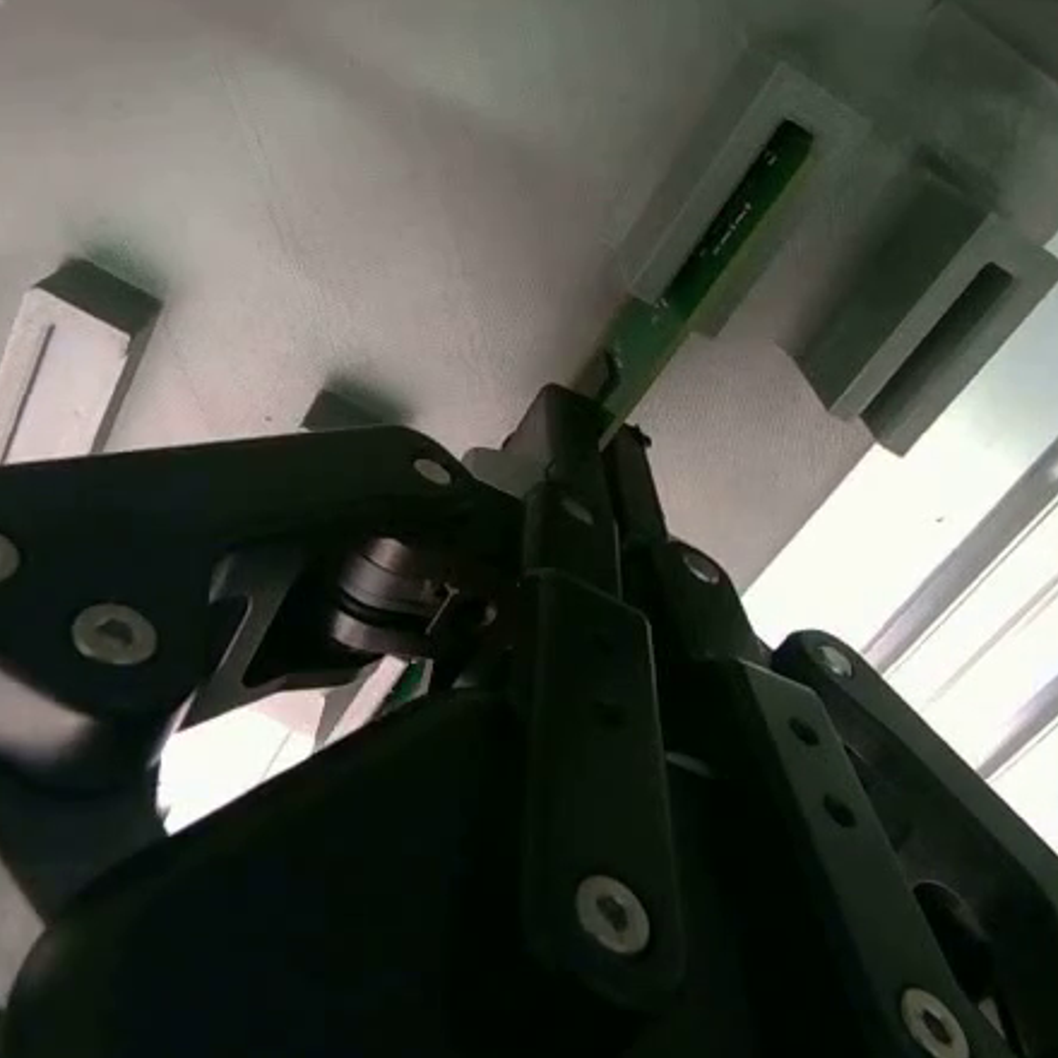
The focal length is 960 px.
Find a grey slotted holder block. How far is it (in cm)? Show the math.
Pixel: (953, 280)
Edge pixels: (862, 417), (992, 212)
Apparent span = sqrt((992 - 862)**2 + (417 - 212)**2) = 243 px
Physical span ~ 3.5 cm
Distance = focal length * physical span / apparent span = 960 * 3.5 / 243 = 13.8 cm
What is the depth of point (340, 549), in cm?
10.7
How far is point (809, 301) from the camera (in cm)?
15.7
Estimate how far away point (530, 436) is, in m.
0.151
